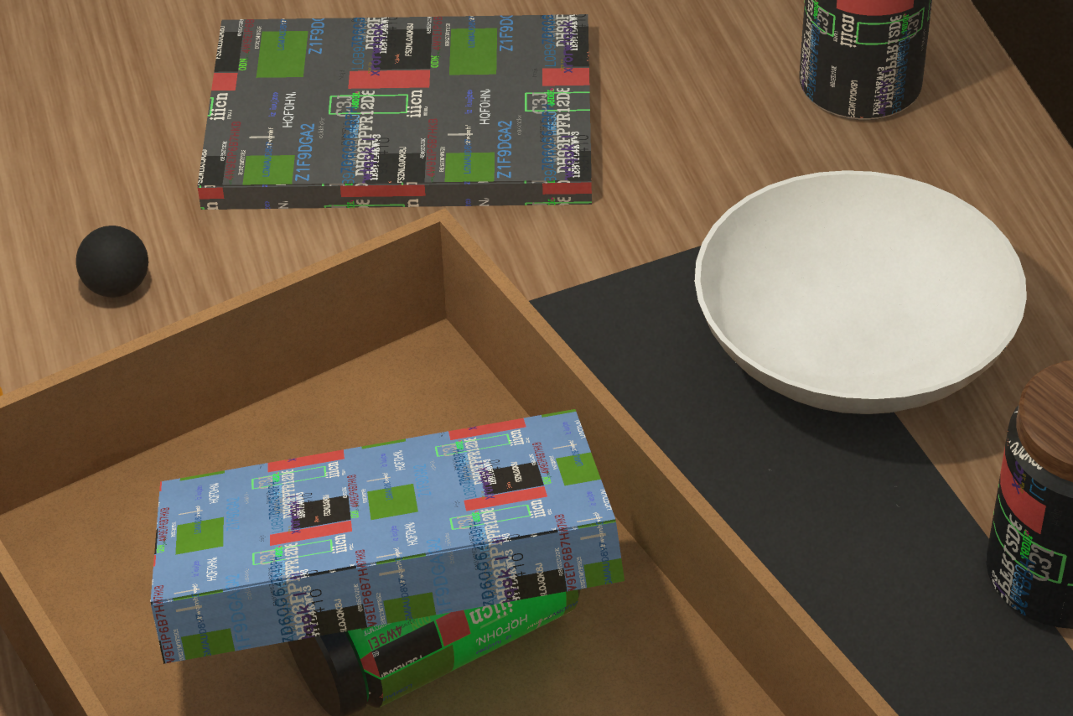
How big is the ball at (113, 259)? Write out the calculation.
Physical size ~ 3.9 cm
Opposite edges: (86, 286), (137, 236)
Apparent size = sqrt((137 - 86)**2 + (286 - 236)**2) = 71 px
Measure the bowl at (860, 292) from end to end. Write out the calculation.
Physical size ~ 17.3 cm
Opposite edges: (697, 292), (1025, 292)
Apparent size = 1025 - 697 = 328 px
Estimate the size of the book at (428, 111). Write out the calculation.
Physical size ~ 22.6 cm
Opposite edges: (208, 114), (589, 109)
Apparent size = sqrt((589 - 208)**2 + (114 - 109)**2) = 381 px
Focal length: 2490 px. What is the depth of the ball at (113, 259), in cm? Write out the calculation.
Depth = focal length * physical size / apparent size = 2490 * 3.9 / 71 = 136.8 cm
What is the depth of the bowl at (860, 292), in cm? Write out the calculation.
Depth = focal length * physical size / apparent size = 2490 * 17.3 / 328 = 131.3 cm
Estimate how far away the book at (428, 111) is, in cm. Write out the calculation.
Depth = focal length * physical size / apparent size = 2490 * 22.6 / 381 = 147.7 cm
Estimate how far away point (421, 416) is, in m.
1.316
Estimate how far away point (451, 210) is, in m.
1.434
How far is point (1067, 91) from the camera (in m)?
1.914
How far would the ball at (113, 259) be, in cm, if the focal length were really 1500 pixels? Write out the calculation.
Depth = focal length * physical size / apparent size = 1500 * 3.9 / 71 = 82.4 cm
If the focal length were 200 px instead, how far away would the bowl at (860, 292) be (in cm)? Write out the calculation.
Depth = focal length * physical size / apparent size = 200 * 17.3 / 328 = 10.5 cm
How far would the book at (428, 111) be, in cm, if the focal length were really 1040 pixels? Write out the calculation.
Depth = focal length * physical size / apparent size = 1040 * 22.6 / 381 = 61.7 cm
